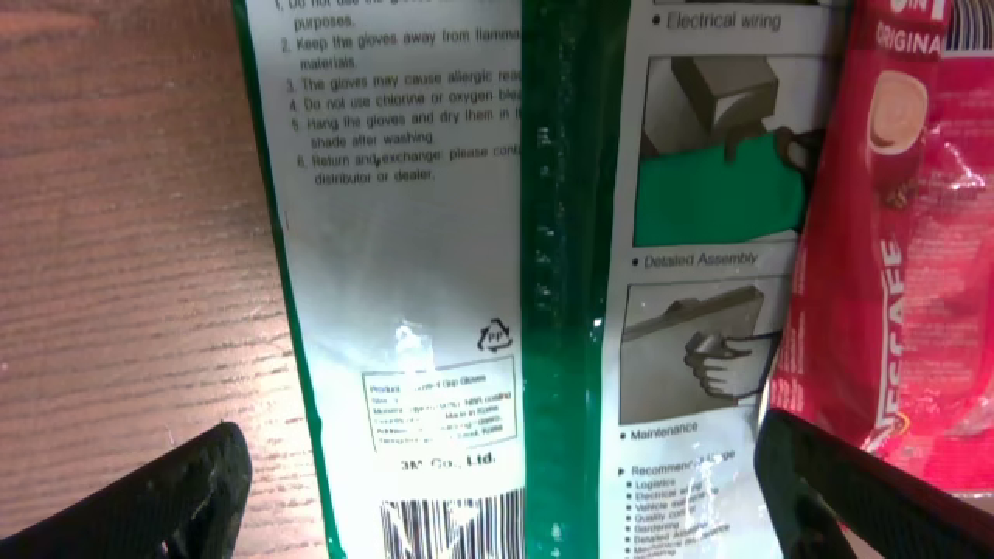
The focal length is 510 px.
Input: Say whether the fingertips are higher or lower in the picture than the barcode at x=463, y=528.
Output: The fingertips are higher in the picture.
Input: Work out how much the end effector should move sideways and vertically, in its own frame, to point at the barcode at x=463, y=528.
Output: The gripper should go 0.7cm left and 4.2cm down.
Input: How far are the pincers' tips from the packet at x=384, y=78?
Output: Around 7.4cm, I'd say.
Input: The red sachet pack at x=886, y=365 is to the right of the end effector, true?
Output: Yep
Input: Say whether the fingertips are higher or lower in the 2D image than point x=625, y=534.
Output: The fingertips are higher in the 2D image.
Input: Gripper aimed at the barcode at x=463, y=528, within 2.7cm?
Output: Nope
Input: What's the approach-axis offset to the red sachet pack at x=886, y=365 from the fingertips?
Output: I'd say 1.7cm.
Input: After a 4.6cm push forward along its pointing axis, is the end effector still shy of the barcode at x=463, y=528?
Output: Nope
